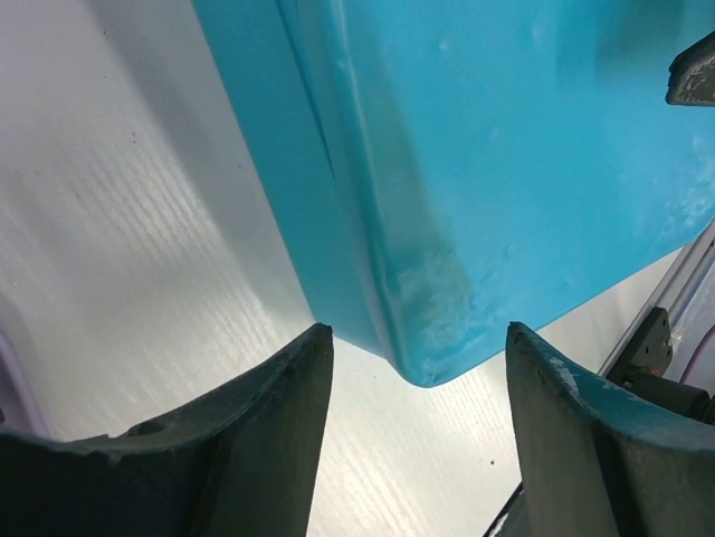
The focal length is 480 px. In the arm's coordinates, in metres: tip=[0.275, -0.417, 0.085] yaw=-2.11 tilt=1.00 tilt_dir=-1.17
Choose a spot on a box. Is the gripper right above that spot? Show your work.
Box: at (436, 224)
Spot straight below the gripper: (411, 328)
Gap right in the image: about 0.000 m
Gap up in the image: about 0.034 m
Image right, in the arm's axes = (cos(yaw), sin(yaw)) = (cos(-2.11), sin(-2.11)) = (-0.513, -0.858)
Image up, in the arm's axes = (-sin(yaw), cos(yaw)) = (0.858, -0.513)
Move = gap right * image right + gap up * image up = 0.000 * (-0.513, -0.858) + 0.034 * (0.858, -0.513) = (0.029, -0.017) m
Goal = tip + move = (0.275, -0.417) + (0.029, -0.017) = (0.304, -0.434) m
Distance to move = sqrt(0.029^2 + (-0.017)^2) = 0.034 m
Lined up (within 0.02 m)? 0.034 >= 0.02, so no
